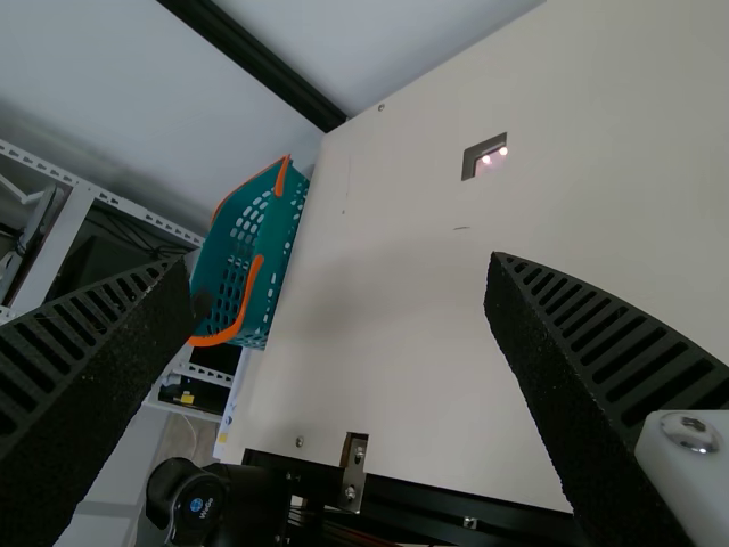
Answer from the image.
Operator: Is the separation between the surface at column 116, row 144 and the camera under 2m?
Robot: Yep
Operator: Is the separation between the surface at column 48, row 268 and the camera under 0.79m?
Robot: Nope
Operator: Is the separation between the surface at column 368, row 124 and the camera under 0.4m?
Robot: Nope
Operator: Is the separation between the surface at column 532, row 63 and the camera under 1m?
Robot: Yep
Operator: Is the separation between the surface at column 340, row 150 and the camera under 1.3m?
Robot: Yep
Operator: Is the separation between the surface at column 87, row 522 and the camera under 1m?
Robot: Nope
